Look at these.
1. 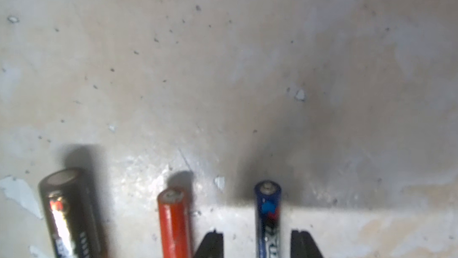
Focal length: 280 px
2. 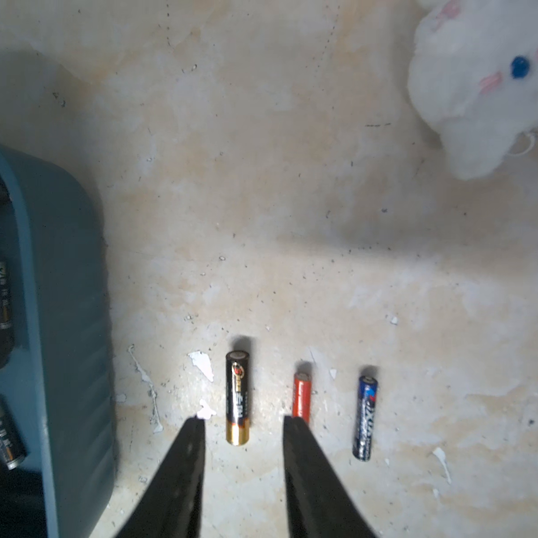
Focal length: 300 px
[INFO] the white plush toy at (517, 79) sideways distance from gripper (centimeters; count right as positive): 10
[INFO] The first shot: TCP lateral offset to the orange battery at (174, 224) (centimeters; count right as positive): -3
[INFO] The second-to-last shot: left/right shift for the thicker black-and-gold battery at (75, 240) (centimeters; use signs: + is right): -6
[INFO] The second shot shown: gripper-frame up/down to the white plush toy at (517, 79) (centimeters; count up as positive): 10
